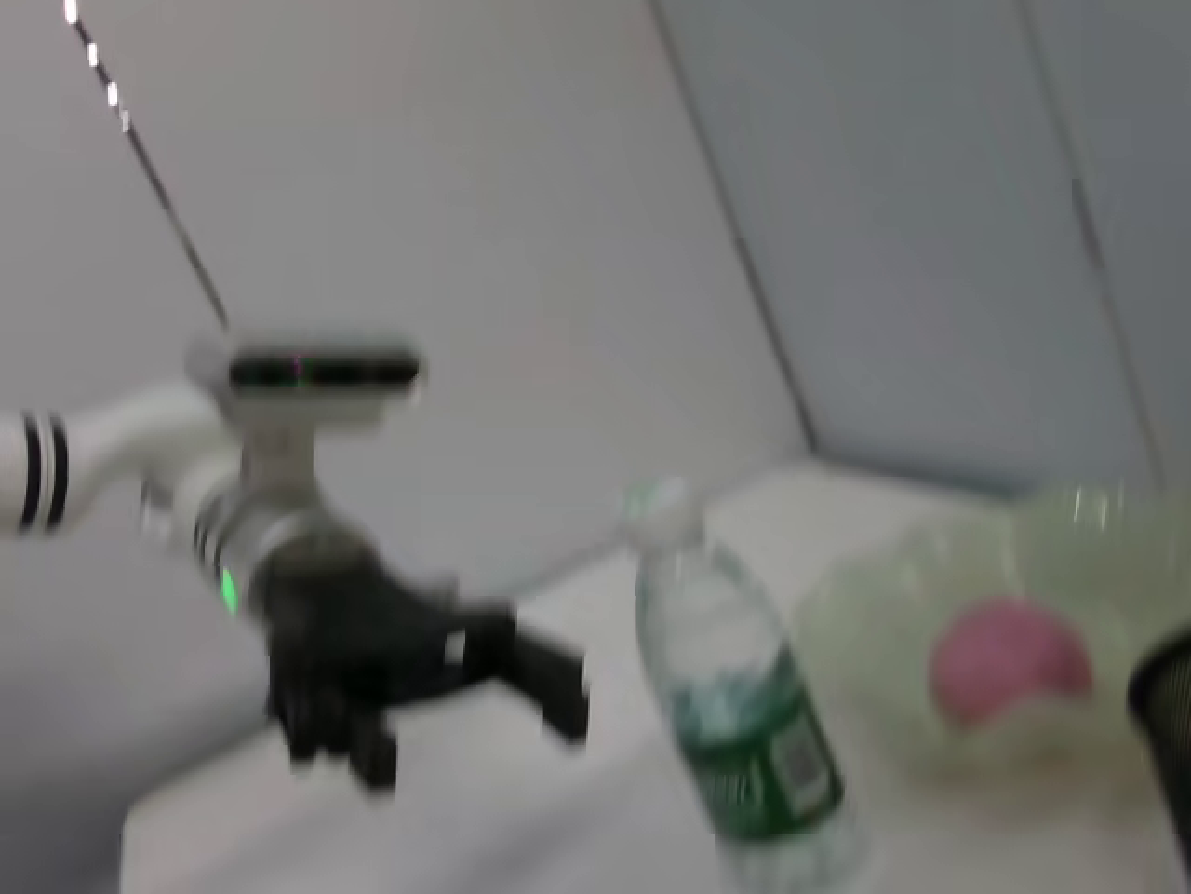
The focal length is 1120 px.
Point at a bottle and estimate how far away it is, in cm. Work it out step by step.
Location: (717, 656)
Opposite edges: (665, 715), (796, 665)
Apparent span = √((796 − 665)² + (715 − 665)²) = 140 px
Actual span ≈ 5.4 cm
Distance = focal length × actual span / apparent span = 1120 × 5.4 / 140 = 43.2 cm
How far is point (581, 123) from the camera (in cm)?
86.8
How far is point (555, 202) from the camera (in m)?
0.871
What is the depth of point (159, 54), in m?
0.772
